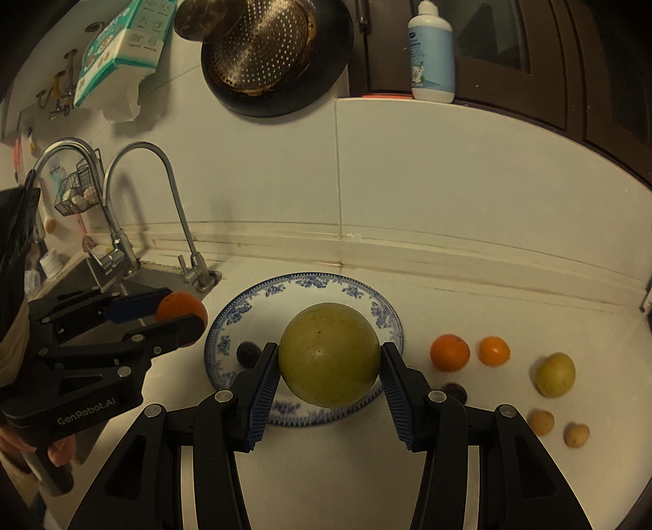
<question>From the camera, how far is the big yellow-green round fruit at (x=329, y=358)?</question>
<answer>0.096 metres</answer>
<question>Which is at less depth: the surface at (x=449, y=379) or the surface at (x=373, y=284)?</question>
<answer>the surface at (x=449, y=379)</answer>
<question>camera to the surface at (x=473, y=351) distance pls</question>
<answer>0.234 metres</answer>
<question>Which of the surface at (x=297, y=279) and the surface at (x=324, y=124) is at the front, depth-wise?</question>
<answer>the surface at (x=324, y=124)</answer>
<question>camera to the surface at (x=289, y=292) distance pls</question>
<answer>0.326 metres</answer>
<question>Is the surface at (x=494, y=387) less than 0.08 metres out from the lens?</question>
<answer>nope</answer>
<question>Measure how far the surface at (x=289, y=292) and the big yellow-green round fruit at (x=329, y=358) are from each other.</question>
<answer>0.236 metres</answer>
